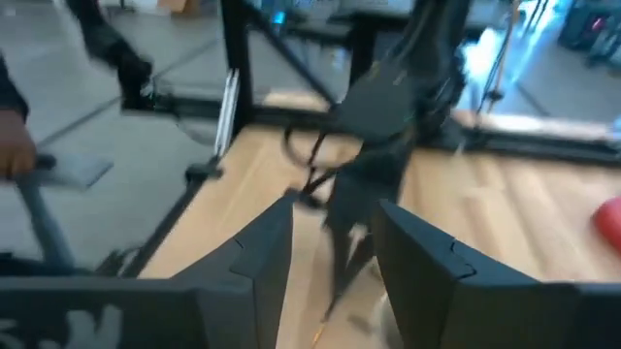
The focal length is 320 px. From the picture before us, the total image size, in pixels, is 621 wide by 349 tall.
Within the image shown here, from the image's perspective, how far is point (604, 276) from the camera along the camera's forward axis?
1.230 feet

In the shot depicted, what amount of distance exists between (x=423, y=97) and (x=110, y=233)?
150.2 centimetres

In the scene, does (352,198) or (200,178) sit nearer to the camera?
(352,198)

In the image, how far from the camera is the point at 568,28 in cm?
415.1

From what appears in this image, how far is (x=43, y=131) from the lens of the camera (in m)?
2.111

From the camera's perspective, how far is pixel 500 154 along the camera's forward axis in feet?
1.891

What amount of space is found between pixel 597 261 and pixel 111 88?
3185 millimetres

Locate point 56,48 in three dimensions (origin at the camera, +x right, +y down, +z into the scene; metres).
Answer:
(-2.760, -1.400, 3.424)

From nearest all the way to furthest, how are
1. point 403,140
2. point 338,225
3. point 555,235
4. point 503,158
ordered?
1. point 403,140
2. point 338,225
3. point 555,235
4. point 503,158

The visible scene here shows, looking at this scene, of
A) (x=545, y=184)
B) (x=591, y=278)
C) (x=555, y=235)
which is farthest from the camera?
(x=545, y=184)

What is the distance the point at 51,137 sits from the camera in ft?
6.763

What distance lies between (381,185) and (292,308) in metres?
0.163

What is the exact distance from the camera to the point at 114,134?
2.084 meters

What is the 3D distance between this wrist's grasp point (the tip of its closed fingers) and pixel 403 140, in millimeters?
187

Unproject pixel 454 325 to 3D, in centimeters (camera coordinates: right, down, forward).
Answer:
(2.8, 2.8, 5.9)

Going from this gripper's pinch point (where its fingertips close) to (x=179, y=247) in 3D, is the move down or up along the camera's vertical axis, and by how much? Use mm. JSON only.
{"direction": "down", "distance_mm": 71}

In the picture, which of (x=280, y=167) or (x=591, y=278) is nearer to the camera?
(x=591, y=278)

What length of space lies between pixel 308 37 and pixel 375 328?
0.987 m

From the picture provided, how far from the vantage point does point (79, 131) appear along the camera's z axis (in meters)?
2.119

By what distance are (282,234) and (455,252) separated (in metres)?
0.041

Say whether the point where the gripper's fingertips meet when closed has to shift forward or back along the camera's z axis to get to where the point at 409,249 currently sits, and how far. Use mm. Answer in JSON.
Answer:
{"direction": "back", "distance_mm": 32}

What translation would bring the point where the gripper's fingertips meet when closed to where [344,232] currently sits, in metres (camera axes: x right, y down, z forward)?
(0.029, 0.041, 0.222)

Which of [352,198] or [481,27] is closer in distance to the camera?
[352,198]

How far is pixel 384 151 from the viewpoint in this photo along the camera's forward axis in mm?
270

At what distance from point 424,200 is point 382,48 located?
705 mm

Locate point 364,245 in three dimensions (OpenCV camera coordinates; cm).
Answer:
(5.9, 7.3, 32.9)

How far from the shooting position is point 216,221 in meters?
0.427
